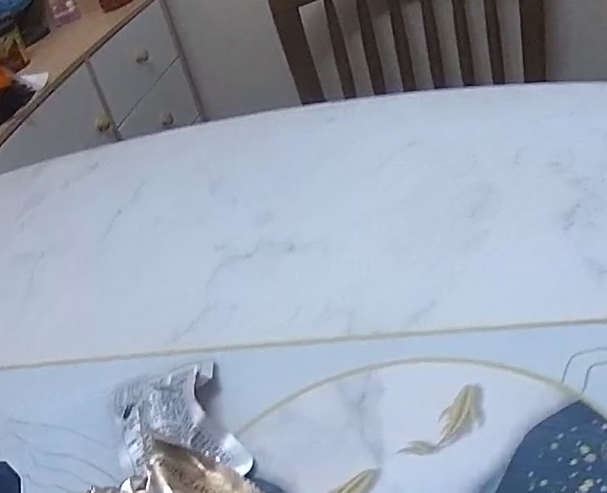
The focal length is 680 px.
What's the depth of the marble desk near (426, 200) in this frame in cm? 46.9 centimetres.
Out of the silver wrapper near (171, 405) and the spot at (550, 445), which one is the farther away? The silver wrapper near (171, 405).
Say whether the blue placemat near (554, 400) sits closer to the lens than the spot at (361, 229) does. Yes.
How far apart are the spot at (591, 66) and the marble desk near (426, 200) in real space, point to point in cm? 86.1 centimetres.
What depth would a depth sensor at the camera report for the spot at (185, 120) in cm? 131.4 centimetres.
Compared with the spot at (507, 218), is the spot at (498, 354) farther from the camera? No.
